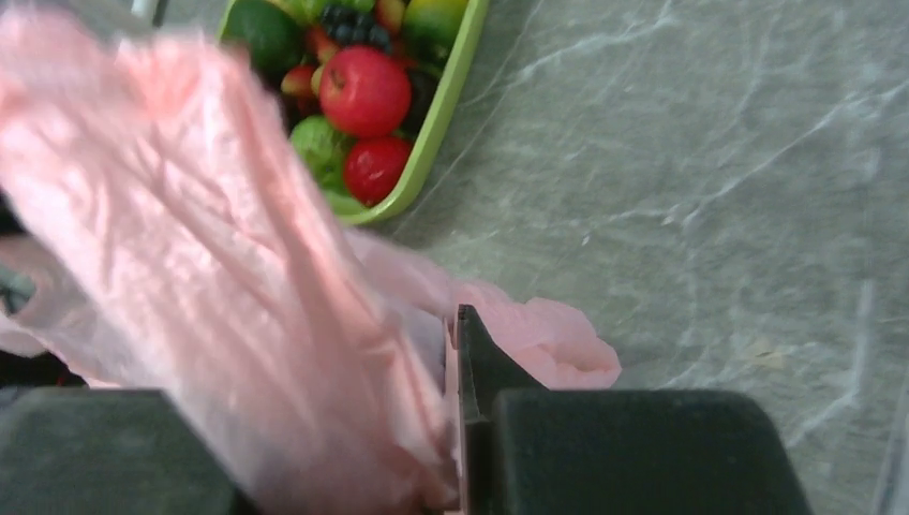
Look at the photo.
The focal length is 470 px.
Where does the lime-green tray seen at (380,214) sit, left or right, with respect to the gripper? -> left
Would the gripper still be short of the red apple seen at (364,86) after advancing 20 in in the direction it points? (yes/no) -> no
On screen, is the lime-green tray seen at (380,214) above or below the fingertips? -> above
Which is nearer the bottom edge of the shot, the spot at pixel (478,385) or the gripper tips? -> the spot at pixel (478,385)
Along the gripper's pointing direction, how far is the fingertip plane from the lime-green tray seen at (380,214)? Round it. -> 21 cm
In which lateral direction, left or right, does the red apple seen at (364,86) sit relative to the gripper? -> left
